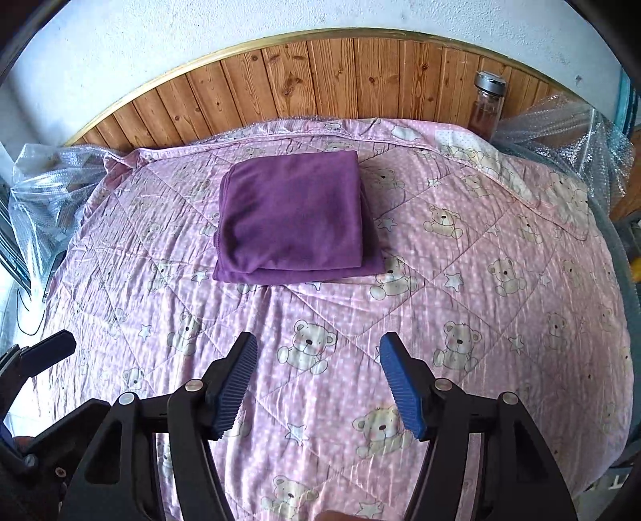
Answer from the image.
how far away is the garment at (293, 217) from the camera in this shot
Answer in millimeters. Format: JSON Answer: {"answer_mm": 284}
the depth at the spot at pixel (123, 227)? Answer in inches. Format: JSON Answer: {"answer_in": 16.7}
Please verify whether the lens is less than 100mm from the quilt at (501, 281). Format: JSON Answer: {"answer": false}
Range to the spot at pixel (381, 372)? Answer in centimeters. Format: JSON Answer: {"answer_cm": 23.9}
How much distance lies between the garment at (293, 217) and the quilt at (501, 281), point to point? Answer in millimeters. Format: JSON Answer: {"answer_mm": 288}
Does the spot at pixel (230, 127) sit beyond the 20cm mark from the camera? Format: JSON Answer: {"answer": true}
